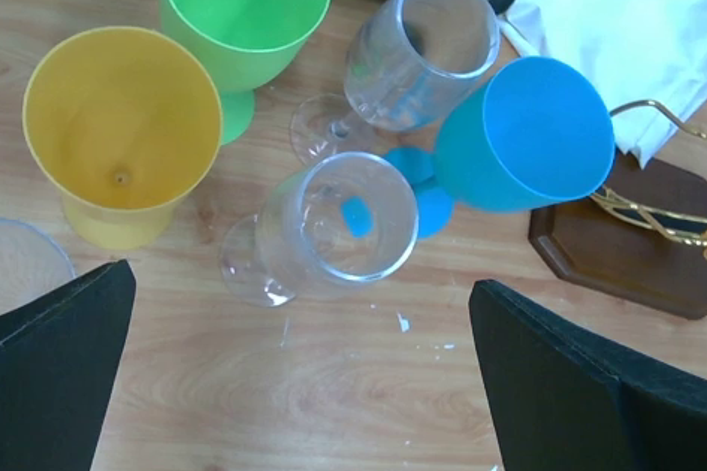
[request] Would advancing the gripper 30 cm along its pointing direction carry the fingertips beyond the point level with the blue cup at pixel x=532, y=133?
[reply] yes
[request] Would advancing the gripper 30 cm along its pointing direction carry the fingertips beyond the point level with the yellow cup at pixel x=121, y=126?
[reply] yes
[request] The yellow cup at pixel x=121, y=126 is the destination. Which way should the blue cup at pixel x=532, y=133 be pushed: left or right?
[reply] left
